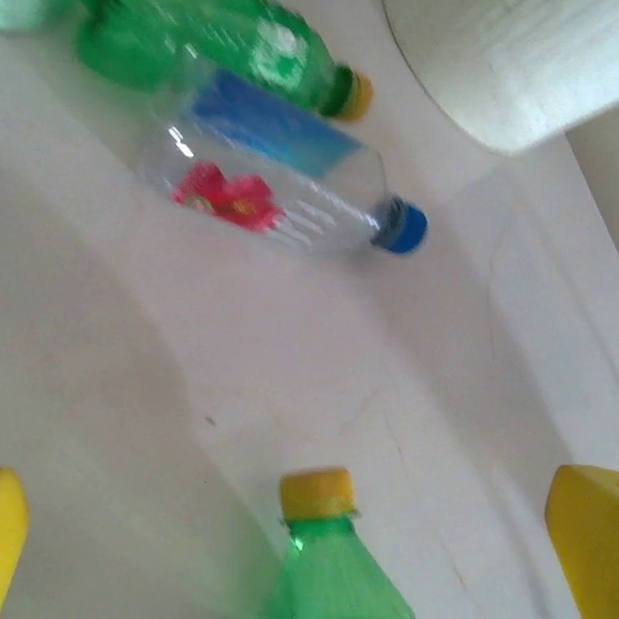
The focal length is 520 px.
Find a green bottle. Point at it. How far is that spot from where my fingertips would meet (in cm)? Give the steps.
Where the fingertips would meet: pixel (285, 494), depth ~ 9.4 cm
Green bottle: pixel (135, 35), depth ~ 21.9 cm
Forward = object depth - fingertip depth = 21.9 - 9.4 = 12.5 cm
Right of the fingertips ~ -6.1 cm
Down from the fingertips ~ -14.7 cm
Distance = sqrt(forward**2 + right**2 + down**2) = sqrt(12.5**2 + (-6.1)**2 + (-14.7)**2) = 20.2 cm
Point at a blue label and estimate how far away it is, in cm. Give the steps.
Pixel: (239, 112)
Edge pixels: (199, 92), (341, 161)
Span in pixels = sqrt((341 - 199)**2 + (161 - 92)**2) = 158 px
True span ~ 7.4 cm
Depth = focal length * true span / span in pixels = 520 * 7.4 / 158 = 24.4 cm
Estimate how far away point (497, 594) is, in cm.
29.3
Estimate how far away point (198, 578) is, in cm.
20.2
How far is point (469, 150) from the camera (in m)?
0.445
